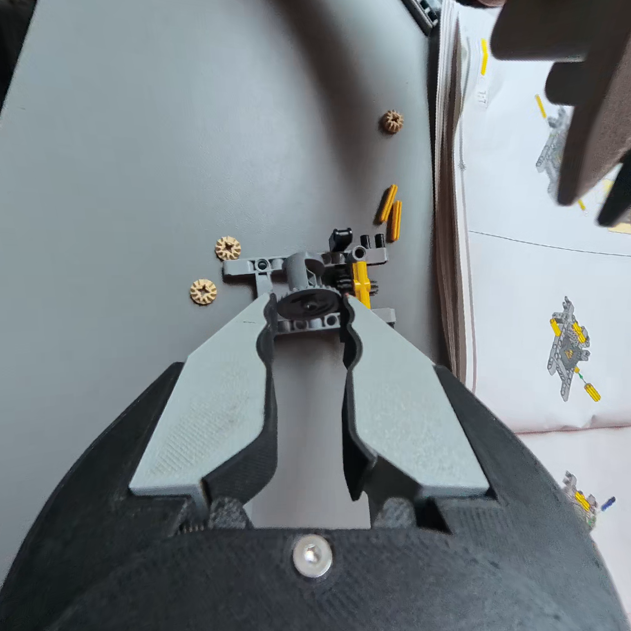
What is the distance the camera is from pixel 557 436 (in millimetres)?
213

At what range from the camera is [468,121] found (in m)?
0.210

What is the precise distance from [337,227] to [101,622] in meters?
0.179

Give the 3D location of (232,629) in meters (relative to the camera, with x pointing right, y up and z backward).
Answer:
(-0.011, -0.041, -0.041)

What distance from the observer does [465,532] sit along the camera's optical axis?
55 millimetres

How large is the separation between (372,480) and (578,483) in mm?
228

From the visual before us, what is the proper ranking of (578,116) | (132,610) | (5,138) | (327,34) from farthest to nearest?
(327,34) → (5,138) → (578,116) → (132,610)

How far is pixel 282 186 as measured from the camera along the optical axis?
184 millimetres

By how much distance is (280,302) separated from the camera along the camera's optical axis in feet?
0.467

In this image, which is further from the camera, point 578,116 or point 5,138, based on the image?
point 5,138

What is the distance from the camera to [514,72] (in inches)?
8.96

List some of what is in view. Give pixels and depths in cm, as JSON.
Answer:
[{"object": "grey frame assembly", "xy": [257, 266], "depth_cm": 16.9}, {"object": "round housing", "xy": [302, 298], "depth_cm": 14.2}]

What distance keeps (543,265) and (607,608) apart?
21.5cm

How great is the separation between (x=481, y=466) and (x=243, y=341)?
71mm

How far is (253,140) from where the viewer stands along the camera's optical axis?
0.182 metres

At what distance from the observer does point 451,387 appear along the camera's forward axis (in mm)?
87

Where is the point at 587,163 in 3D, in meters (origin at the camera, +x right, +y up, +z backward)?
(0.078, 0.044, -0.098)

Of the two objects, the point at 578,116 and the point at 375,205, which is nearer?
the point at 578,116
